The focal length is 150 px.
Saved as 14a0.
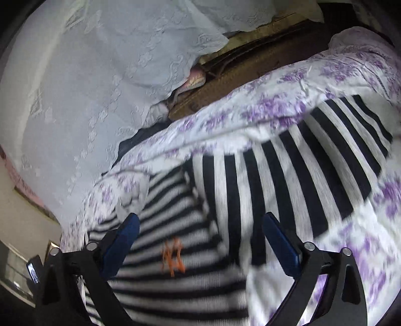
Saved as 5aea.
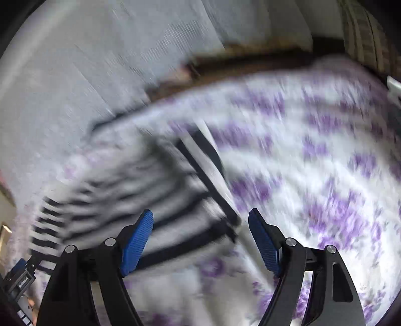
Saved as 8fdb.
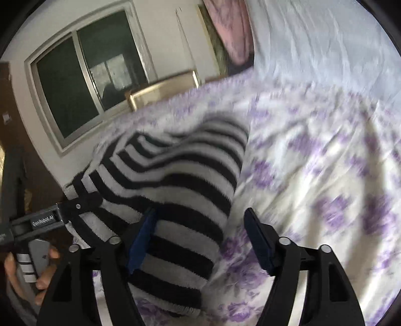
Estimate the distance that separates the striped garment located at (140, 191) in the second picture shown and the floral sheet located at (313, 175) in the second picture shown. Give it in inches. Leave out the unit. 7.3
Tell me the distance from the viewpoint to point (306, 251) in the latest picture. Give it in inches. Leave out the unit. 2.6
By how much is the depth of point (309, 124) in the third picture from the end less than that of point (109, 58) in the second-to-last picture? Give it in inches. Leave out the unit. 7.6
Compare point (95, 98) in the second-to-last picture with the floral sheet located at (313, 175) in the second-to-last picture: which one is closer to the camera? floral sheet located at (313, 175) in the second-to-last picture
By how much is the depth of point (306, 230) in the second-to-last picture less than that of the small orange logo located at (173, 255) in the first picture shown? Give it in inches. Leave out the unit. 2.7
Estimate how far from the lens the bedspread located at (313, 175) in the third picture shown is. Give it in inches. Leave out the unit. 6.1
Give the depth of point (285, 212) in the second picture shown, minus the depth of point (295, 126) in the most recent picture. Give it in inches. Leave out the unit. -5.7
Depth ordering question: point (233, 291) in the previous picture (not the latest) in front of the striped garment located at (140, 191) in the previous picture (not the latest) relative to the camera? yes
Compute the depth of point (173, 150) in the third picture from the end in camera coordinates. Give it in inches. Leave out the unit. 11.4
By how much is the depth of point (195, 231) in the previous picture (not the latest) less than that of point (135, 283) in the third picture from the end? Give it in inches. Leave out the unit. 2.0
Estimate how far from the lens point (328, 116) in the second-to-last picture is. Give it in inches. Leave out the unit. 6.4
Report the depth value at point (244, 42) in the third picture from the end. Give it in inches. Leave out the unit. 12.6
